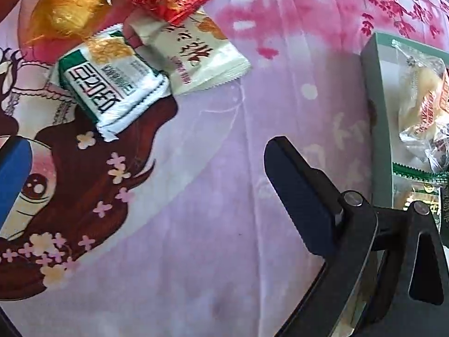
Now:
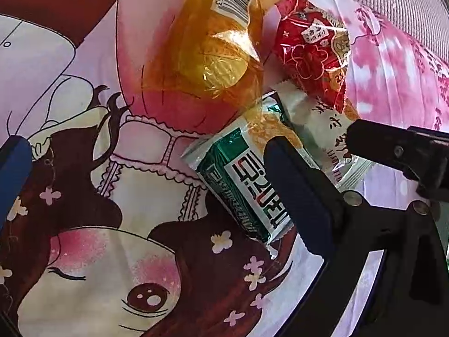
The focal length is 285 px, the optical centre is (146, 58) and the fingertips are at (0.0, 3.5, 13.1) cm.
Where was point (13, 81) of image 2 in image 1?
out of view
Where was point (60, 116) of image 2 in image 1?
out of view
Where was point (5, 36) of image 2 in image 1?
out of view
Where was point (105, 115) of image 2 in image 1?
[9, 65]
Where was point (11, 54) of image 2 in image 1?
out of view
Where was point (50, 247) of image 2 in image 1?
out of view
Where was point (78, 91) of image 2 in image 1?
out of view
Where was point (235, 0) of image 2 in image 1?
out of view
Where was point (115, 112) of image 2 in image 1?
[15, 62]
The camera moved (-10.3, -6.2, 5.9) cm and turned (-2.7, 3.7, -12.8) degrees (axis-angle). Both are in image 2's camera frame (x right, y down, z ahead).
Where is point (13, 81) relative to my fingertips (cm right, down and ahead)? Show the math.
Match in image 1: out of view, so can't triangulate
Depth by eye: about 14.9 cm
Right of the camera: about -7.5 cm
Down from the camera: about 1.3 cm
Offset = (right, down, depth) - fingertips = (-7.5, 1.3, 14.9) - (0.0, 3.5, 13.1) = (-7.5, -2.2, 1.8) cm
Between the fingers? no
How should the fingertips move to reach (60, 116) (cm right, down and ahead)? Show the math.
Match in image 1: out of view, so can't triangulate
Depth by eye: about 14.6 cm
Right of the camera: about -4.6 cm
Down from the camera: about 3.1 cm
Offset = (right, down, depth) - fingertips = (-4.6, 3.1, 14.6) - (0.0, 3.5, 13.1) = (-4.6, -0.4, 1.5) cm
Between the fingers? no
